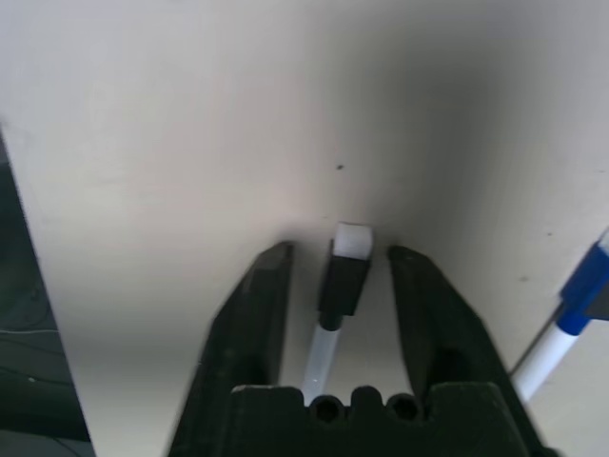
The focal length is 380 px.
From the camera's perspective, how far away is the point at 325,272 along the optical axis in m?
0.12

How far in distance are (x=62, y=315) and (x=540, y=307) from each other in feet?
0.57

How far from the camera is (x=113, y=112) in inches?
3.87

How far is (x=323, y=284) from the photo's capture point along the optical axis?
0.12 meters

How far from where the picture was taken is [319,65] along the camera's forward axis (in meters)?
0.09

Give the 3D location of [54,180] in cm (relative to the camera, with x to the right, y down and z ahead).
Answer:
(-7.5, -1.4, 11.1)

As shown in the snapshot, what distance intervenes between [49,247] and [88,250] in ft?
0.05

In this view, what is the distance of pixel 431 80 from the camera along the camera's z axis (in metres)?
0.09

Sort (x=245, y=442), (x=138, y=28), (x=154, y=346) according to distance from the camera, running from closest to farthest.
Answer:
(x=245, y=442) < (x=138, y=28) < (x=154, y=346)

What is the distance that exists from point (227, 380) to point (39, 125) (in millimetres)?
87

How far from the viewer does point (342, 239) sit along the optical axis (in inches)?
4.38

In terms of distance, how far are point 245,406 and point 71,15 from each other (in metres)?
0.09

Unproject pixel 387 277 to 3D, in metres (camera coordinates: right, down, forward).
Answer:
(0.027, 0.016, 0.120)

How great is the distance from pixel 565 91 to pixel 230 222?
0.09 meters

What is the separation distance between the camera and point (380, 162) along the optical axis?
10.0 cm

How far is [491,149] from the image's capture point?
0.10m

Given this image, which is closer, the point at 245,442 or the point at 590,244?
the point at 245,442

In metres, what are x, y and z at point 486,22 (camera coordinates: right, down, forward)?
(0.040, -0.044, 0.080)

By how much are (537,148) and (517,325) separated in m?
0.07

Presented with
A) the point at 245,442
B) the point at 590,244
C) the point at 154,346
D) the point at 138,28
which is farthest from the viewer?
the point at 154,346

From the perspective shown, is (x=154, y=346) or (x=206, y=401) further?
(x=154, y=346)

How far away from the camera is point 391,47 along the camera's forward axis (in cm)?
8.5

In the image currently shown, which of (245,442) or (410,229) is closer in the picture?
(245,442)
